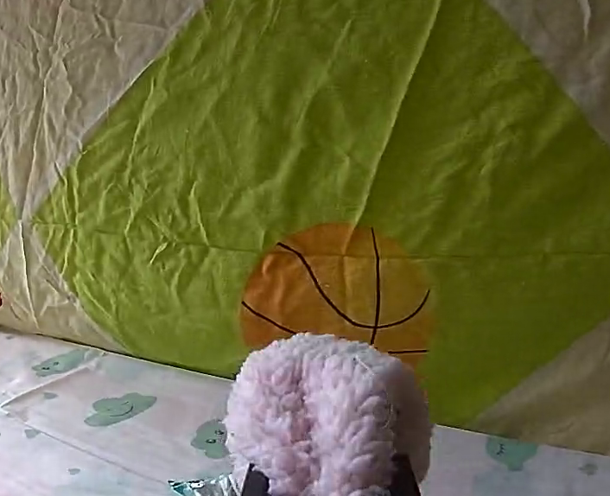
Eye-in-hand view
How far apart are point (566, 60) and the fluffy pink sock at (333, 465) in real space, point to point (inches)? 11.9 in
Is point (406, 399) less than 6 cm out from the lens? no
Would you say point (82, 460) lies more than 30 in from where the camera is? no
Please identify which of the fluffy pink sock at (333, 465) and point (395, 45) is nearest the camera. the fluffy pink sock at (333, 465)
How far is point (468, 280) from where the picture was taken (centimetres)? 34.5 cm
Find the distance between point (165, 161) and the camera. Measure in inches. 15.9 in
